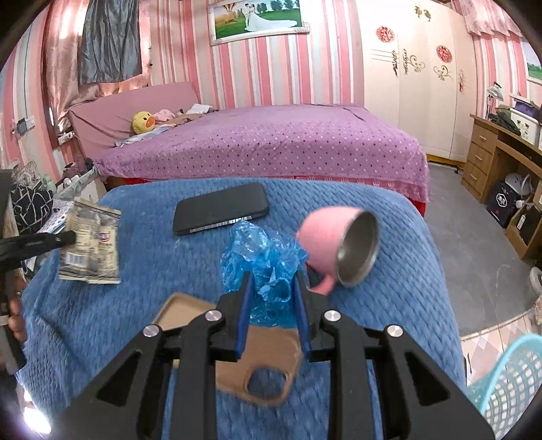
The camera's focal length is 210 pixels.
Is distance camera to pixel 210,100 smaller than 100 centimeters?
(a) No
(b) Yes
a

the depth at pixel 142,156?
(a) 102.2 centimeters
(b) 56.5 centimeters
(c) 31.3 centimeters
a

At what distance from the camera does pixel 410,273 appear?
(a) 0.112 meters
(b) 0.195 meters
b

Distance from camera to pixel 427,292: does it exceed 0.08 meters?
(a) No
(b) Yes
b

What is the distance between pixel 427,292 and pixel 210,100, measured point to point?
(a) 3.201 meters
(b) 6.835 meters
a

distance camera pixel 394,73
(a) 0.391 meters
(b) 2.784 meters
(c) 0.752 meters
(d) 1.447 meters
d

